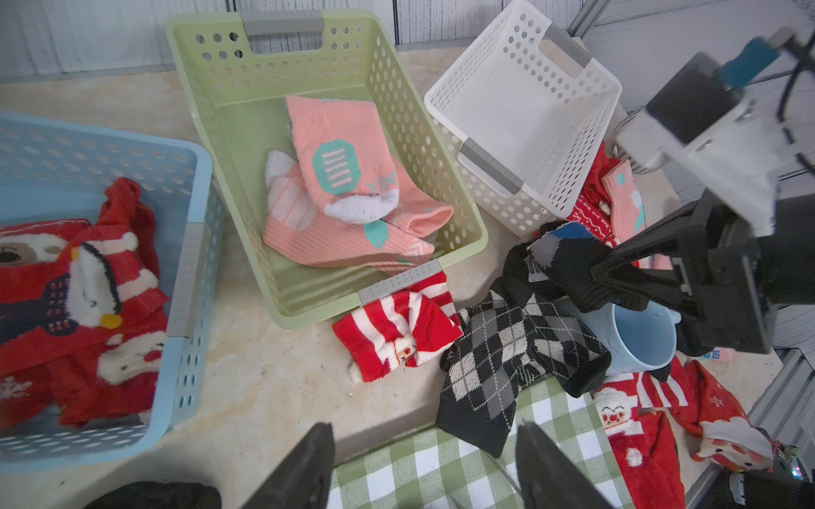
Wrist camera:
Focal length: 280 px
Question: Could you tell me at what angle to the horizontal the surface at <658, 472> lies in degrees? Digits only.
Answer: 20

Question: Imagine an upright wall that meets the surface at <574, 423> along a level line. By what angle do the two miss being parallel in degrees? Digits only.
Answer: 83

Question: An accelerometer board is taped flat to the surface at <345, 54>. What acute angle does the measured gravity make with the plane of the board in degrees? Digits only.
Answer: 7

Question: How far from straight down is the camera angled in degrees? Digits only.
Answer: 26

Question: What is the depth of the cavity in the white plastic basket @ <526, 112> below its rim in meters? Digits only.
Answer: 0.077

